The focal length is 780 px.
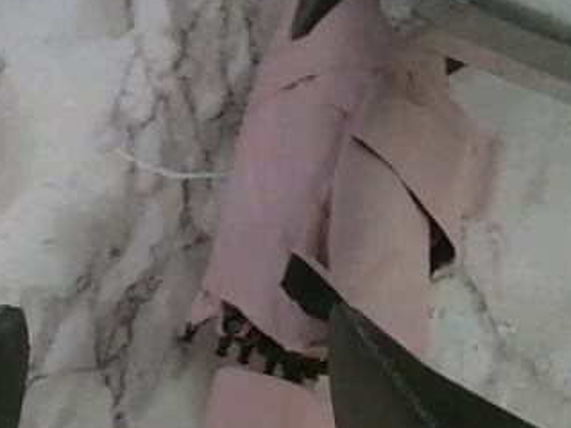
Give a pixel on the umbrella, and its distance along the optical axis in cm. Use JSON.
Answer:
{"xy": [351, 185], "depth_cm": 20.3}

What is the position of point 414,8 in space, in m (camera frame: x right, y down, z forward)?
(0.018, -0.029, 0.111)

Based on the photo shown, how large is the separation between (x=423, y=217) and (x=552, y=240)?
0.090 meters

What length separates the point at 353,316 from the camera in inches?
5.56

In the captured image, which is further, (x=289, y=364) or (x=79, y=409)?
(x=79, y=409)

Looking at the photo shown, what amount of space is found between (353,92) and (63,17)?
11.6cm

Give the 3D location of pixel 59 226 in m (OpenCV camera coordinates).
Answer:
(-0.075, 0.004, 0.251)

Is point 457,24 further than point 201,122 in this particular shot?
No

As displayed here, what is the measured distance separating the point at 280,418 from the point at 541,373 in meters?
0.107

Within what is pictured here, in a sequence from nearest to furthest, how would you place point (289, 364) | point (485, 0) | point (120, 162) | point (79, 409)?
point (485, 0) < point (289, 364) < point (79, 409) < point (120, 162)

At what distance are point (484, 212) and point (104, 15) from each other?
0.152 metres

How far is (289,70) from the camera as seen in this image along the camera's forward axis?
236 mm

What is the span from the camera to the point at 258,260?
0.215 meters

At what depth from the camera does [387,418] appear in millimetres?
102

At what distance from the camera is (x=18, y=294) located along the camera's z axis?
0.798ft

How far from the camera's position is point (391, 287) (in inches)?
8.07

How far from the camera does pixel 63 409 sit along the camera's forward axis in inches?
9.36

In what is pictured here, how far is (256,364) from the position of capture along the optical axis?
0.224 m
